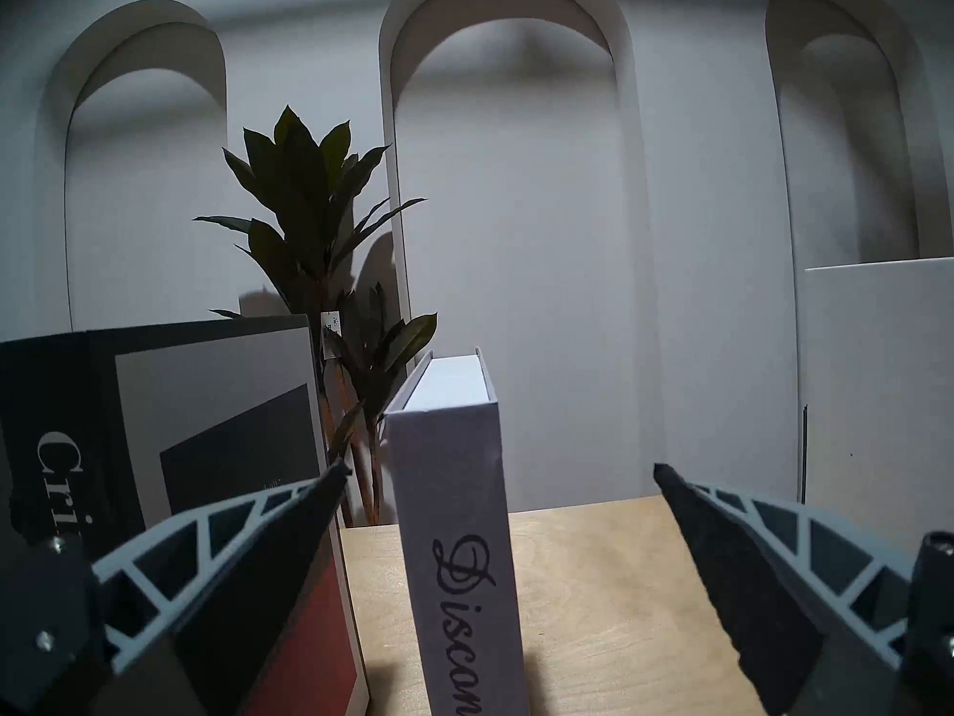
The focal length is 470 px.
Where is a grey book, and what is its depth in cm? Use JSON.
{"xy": [442, 422], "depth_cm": 12.3}
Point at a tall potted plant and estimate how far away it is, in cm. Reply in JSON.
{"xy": [310, 183], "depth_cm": 108.8}
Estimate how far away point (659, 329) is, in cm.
147.8
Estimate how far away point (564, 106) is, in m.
1.582
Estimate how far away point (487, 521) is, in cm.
12.6
